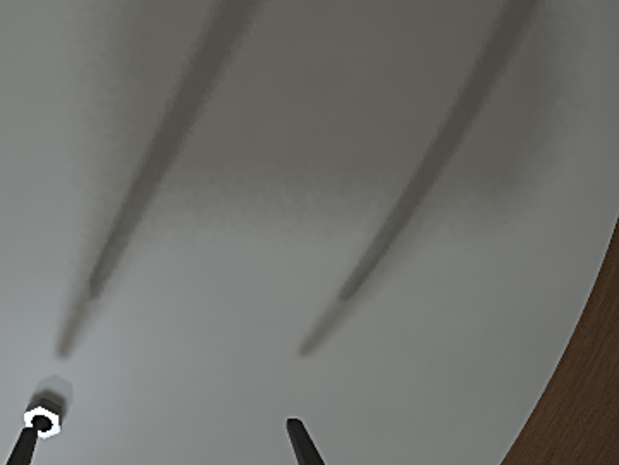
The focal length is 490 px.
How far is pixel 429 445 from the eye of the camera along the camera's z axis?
20.8cm

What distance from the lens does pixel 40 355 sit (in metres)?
0.149

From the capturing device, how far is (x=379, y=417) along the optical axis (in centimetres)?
19.4

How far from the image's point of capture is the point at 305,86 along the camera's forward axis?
0.151 meters

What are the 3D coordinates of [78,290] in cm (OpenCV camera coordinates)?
(-7.5, 1.9, 14.7)

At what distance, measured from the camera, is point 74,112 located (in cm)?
13.3

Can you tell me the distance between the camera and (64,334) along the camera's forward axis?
0.149 metres

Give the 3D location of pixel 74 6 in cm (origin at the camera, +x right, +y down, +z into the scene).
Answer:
(-6.5, -7.0, 12.5)

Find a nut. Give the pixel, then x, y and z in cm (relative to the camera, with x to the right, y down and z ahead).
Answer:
[45, 409], at (-9.0, 6.3, 14.8)

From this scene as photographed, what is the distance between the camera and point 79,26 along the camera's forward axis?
0.417 feet

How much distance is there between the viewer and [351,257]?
17.1 centimetres
